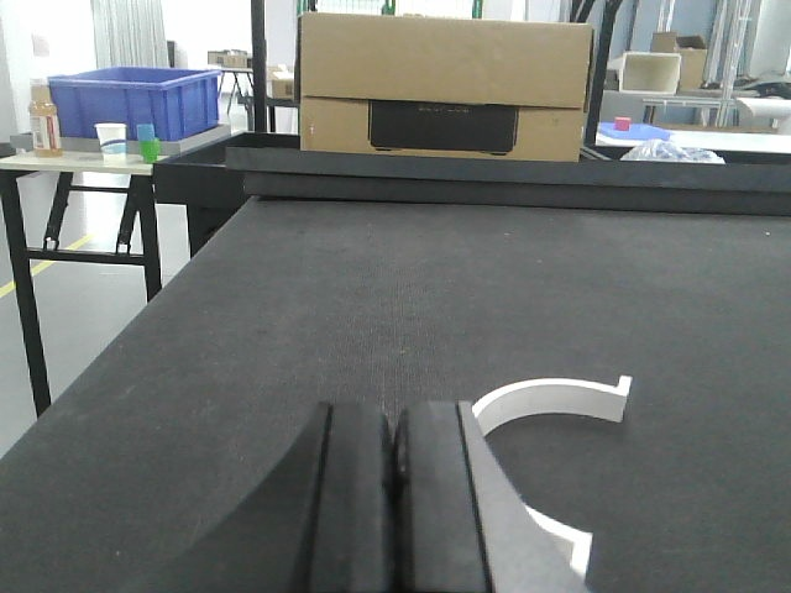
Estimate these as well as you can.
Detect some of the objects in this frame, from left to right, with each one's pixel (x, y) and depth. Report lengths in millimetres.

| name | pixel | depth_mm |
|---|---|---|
| brown bottle | [45, 122] | 1523 |
| white paper cup | [111, 136] | 1502 |
| green cup | [150, 150] | 1480 |
| blue plastic crate | [181, 104] | 1634 |
| cardboard box | [368, 84] | 1001 |
| white curved plastic part | [494, 409] | 412 |

